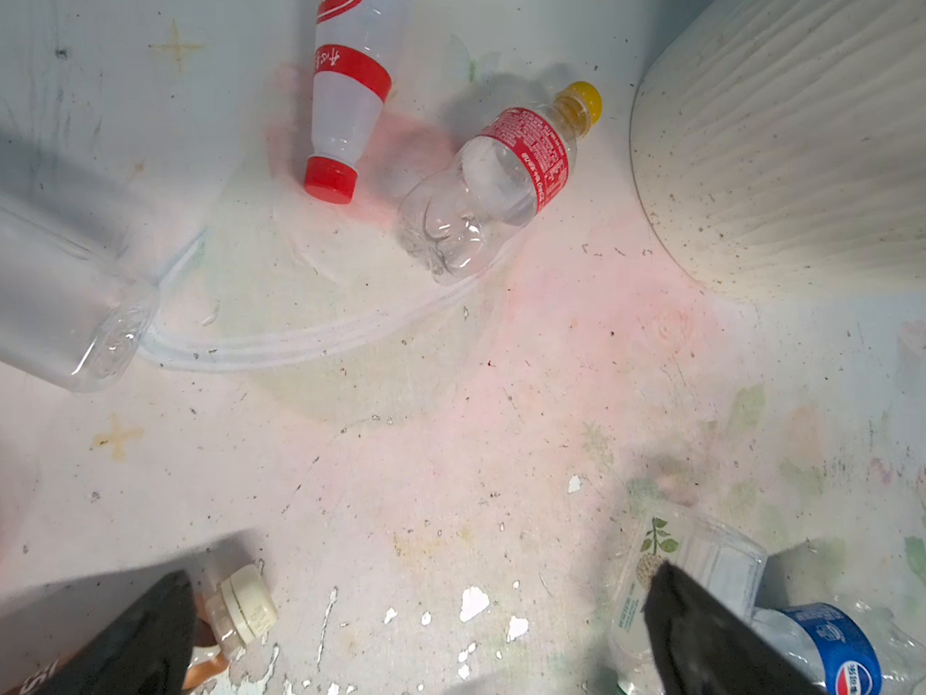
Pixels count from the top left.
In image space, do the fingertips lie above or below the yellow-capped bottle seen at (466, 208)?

below

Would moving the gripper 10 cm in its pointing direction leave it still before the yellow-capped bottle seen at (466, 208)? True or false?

true

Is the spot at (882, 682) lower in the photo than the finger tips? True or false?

true

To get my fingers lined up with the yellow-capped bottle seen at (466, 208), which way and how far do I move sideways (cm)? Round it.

right by 3 cm

